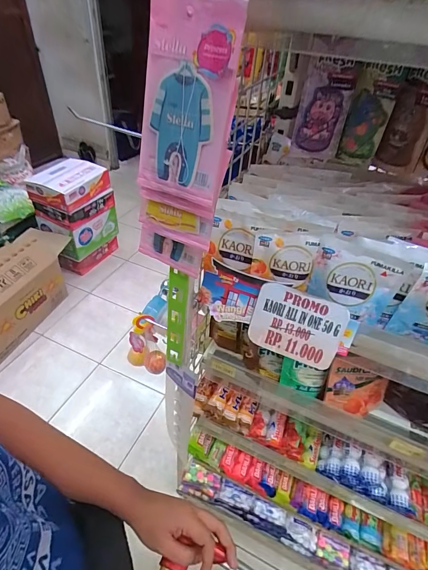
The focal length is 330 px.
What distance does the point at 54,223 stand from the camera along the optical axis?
2.355 meters

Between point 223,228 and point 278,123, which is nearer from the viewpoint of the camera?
point 223,228

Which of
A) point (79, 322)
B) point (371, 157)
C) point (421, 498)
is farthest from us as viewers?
point (79, 322)

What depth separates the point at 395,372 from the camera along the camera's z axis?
0.499 metres

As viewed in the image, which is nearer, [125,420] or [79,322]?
[125,420]

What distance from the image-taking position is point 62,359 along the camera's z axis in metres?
1.867

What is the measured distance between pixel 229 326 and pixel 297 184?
0.309 m

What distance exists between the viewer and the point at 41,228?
2.441 meters

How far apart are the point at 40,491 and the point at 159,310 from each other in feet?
2.012

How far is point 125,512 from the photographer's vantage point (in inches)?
16.31

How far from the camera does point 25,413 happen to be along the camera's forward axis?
0.430 metres

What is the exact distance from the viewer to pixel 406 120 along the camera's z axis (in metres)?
0.583

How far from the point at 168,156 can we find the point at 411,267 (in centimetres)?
34.0

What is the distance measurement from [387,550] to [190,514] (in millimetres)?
796

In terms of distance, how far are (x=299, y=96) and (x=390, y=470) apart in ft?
2.774

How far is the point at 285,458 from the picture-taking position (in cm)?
79.8

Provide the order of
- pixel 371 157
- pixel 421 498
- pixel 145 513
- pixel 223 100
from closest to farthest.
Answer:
pixel 223 100
pixel 145 513
pixel 371 157
pixel 421 498

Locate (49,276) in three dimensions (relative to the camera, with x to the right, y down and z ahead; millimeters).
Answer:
(-1062, -54, 2109)

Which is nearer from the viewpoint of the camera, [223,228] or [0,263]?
[223,228]

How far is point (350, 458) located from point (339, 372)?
289 millimetres

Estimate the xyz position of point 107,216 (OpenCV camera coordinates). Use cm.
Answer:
(-82.5, -52.6, 255.0)

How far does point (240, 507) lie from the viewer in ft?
3.530

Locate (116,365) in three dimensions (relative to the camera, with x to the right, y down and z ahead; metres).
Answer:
(-0.553, 0.458, 1.830)
